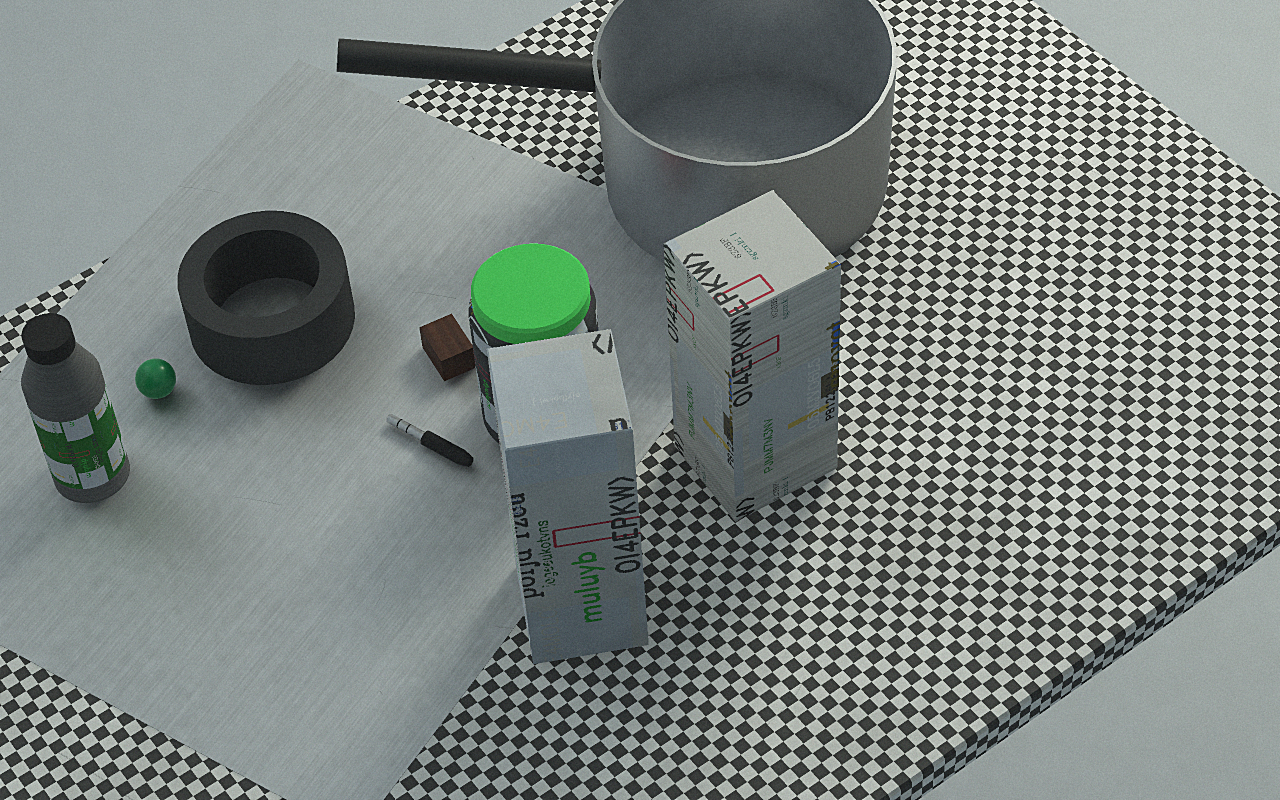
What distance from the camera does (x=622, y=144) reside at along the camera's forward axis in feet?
5.972

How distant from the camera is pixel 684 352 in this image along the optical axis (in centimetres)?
168.4

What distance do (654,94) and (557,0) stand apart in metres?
1.066

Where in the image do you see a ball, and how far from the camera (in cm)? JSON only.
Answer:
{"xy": [155, 378], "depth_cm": 180.6}

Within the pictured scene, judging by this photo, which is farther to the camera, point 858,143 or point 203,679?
point 858,143

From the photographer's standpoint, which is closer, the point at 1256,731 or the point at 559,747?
the point at 559,747

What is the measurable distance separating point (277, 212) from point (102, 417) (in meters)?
0.209

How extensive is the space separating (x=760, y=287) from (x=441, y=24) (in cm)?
145.1

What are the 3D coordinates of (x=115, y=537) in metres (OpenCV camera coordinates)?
(-0.329, 0.086, 1.756)

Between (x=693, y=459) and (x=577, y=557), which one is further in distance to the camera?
(x=693, y=459)

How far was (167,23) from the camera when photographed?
3.008m

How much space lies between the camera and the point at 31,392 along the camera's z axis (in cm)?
170.0

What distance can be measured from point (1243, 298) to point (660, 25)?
1.427 feet

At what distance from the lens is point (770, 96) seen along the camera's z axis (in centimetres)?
196.8

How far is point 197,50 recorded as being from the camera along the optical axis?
298.0 centimetres

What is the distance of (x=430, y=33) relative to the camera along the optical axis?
117.35 inches

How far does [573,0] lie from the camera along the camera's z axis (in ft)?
9.853

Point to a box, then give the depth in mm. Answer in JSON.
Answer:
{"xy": [754, 353], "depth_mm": 1627}

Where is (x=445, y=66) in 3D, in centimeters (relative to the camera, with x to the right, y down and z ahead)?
(-12.7, -21.7, 182.4)
